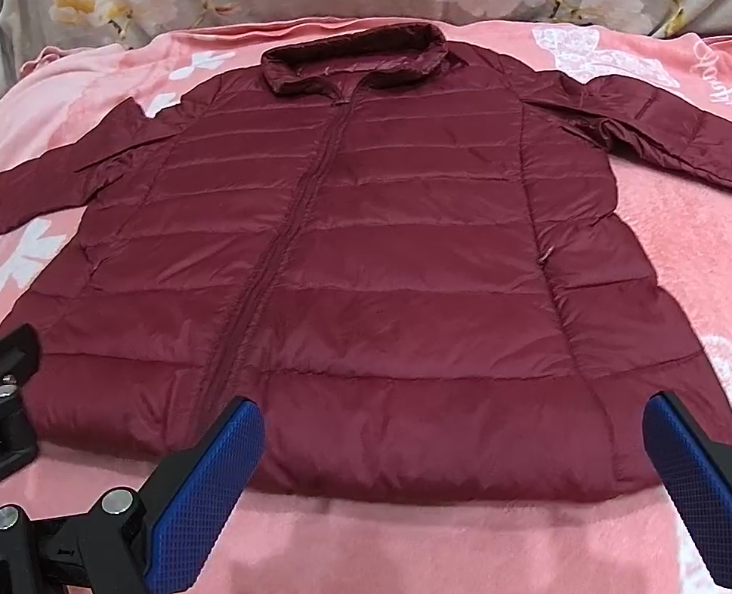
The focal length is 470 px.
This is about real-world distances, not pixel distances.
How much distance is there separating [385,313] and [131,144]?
1.399 ft

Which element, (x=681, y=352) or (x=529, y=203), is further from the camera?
(x=529, y=203)

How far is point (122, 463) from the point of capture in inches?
9.61

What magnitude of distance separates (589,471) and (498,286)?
12.8cm

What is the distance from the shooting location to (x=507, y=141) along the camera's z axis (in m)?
0.400

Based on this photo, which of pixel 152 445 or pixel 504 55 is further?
pixel 504 55

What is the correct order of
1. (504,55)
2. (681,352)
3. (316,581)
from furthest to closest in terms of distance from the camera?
(504,55) → (681,352) → (316,581)

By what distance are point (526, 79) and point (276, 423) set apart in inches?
18.56

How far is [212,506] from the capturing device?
0.090m

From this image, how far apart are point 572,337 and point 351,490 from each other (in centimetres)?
14.4

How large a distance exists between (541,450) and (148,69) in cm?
81.4

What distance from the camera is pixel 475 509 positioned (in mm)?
202

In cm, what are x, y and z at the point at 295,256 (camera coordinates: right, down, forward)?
(-4.8, -2.7, 31.6)

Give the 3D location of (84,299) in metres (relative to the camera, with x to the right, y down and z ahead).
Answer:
(-0.226, 0.005, 0.323)

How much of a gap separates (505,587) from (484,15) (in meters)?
0.773

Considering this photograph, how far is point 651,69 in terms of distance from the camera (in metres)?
0.546

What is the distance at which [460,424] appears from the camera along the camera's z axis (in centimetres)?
20.6

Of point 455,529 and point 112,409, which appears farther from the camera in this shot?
point 112,409

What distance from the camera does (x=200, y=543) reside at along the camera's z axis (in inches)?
3.24

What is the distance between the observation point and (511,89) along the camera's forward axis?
46.7cm

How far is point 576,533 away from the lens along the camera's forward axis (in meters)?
0.182

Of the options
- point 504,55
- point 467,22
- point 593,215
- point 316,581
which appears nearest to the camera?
point 316,581

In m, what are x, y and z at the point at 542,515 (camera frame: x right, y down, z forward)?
(0.078, 0.105, 0.193)
